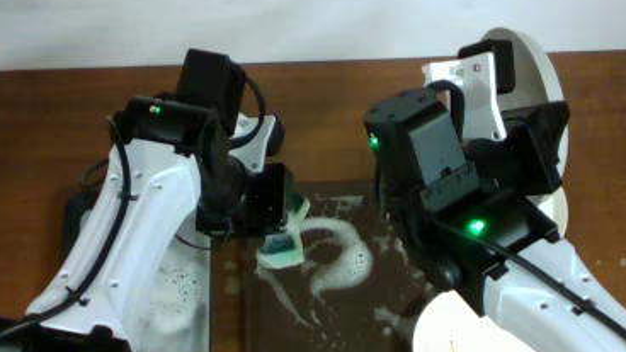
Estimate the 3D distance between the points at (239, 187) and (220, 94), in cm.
8.8
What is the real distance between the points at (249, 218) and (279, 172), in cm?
5.5
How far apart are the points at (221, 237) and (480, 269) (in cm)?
35.9
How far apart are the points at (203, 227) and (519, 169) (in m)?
0.33
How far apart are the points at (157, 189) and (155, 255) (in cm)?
4.9
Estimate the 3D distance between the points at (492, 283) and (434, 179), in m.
0.10
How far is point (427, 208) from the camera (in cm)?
57.4
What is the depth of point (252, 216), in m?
0.78
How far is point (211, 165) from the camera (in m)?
0.64
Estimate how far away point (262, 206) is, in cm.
77.4
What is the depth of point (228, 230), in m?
0.79
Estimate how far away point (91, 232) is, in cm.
54.7
